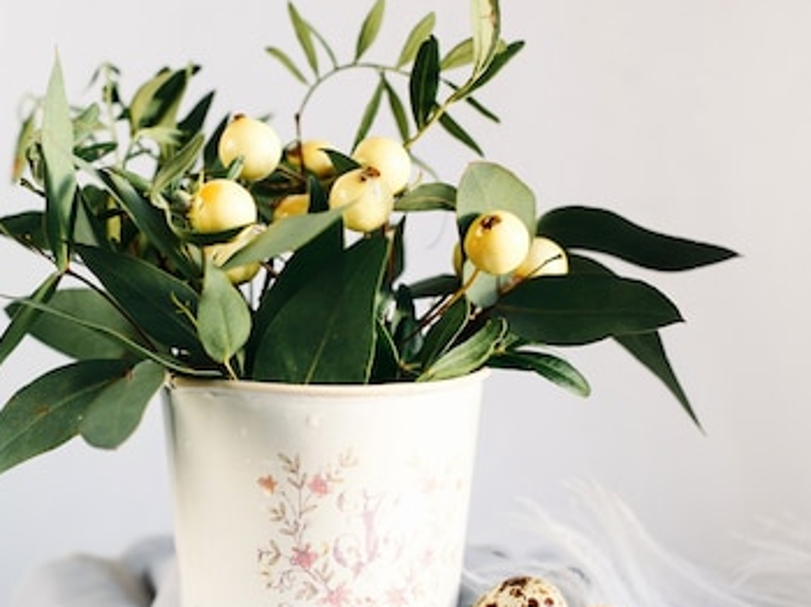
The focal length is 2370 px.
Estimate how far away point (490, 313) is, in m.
0.668
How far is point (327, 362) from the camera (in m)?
0.644
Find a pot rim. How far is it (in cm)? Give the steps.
Position in the image: (327, 388)
Edge pixels: (165, 388), (480, 385)
Span in pixels = √((480 - 165)² + (388 - 385)²) = 315 px
True span ≈ 8.7 cm
Distance from the camera = focal length · true span / span in pixels = 2370 · 8.7 / 315 = 65.5 cm
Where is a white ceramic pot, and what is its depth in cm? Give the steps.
Position in the image: (320, 508)
Edge pixels: (177, 531), (471, 483)
Span in pixels = √((471 - 177)² + (531 - 483)²) = 298 px
True span ≈ 8.4 cm
Distance from the camera = focal length · true span / span in pixels = 2370 · 8.4 / 298 = 66.8 cm
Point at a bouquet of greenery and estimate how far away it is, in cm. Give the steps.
Position in the image: (297, 249)
Edge pixels: (5, 235), (721, 249)
Span in pixels = √((721 - 5)² + (249 - 235)²) = 716 px
True span ≈ 19.9 cm
Distance from the camera = focal length · true span / span in pixels = 2370 · 19.9 / 716 = 65.9 cm
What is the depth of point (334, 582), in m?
0.662
